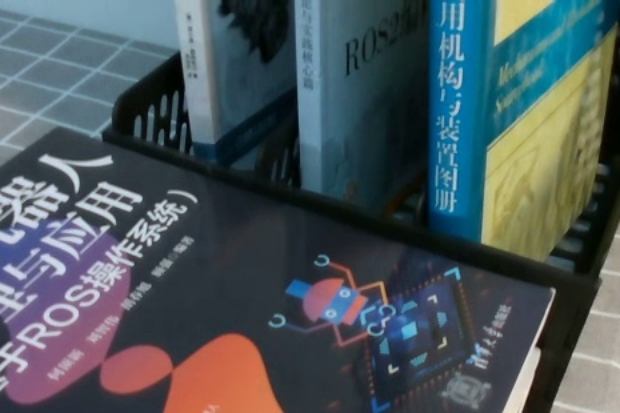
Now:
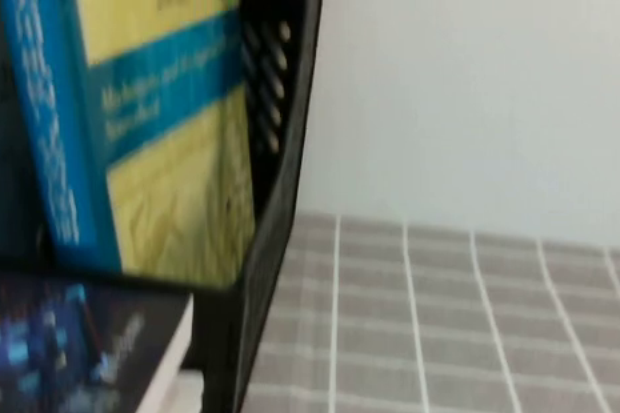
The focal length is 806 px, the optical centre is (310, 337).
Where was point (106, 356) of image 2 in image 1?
[478, 344]
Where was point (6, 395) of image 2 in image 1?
[401, 371]
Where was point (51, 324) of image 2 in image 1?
[433, 303]
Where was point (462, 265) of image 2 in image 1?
out of view
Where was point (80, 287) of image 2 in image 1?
[456, 267]
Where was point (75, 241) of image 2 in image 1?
[449, 211]
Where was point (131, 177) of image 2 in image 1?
[505, 149]
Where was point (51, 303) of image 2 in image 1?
[433, 281]
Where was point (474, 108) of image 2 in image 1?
out of view
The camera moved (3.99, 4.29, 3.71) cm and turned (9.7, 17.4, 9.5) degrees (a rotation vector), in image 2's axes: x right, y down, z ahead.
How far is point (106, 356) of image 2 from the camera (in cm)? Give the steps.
In image 1: (478, 344)
Lens distortion: small
Without the rotation = (478, 344) rotated by (-9.7, -17.4, -9.5) degrees = (242, 474)
Parallax in x = 242 - 106 = 136 px
Pixels from centre = 242 - 310 = -68 px
Depth = (focal length * move right - pixels from centre * move ahead) / parallax = (806 * 3.99 - (-68) * 3.71) / 136 = (3215.94 - (-252.28)) / 136 = 3468.22 / 136 = 25.5 cm
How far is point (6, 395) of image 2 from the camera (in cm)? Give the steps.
In image 1: (401, 371)
Lens distortion: small
Without the rotation = (401, 371) rotated by (-9.7, -17.4, -9.5) degrees = (170, 516)
Parallax in x = 170 - 6 = 164 px
Pixels from centre = 170 - 310 = -140 px
Depth = (focal length * move right - pixels from centre * move ahead) / parallax = (806 * 3.99 - (-140) * 3.71) / 164 = (3215.94 - (-519.4)) / 164 = 3735.34 / 164 = 22.8 cm
